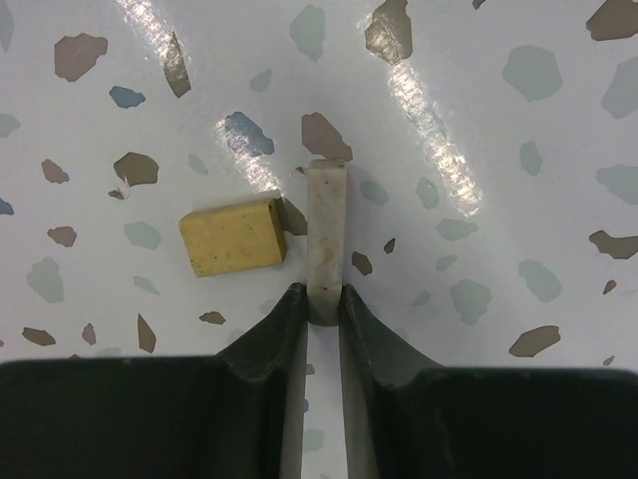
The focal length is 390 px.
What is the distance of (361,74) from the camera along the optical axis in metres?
0.125

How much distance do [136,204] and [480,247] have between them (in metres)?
0.128

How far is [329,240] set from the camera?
0.413 ft

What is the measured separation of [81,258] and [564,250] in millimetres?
184

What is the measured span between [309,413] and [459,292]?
0.280 ft

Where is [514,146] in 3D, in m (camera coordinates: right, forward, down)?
(0.063, 0.131, -0.033)

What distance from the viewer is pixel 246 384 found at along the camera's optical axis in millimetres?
42

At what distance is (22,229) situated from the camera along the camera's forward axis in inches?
5.87

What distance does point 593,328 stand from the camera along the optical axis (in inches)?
6.06

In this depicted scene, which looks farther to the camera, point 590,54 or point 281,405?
point 590,54

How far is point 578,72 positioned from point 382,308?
0.103m

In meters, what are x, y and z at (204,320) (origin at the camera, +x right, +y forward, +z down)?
(-0.050, 0.160, 0.031)

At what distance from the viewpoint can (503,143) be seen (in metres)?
0.131

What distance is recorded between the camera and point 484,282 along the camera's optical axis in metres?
0.149

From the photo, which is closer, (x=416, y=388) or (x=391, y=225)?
(x=416, y=388)

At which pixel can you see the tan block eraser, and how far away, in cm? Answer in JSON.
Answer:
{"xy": [231, 237], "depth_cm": 13.3}

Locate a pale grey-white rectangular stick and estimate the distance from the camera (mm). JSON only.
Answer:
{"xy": [328, 225], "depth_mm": 124}

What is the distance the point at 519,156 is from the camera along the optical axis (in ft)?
0.433

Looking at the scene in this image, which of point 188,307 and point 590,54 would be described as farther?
point 188,307
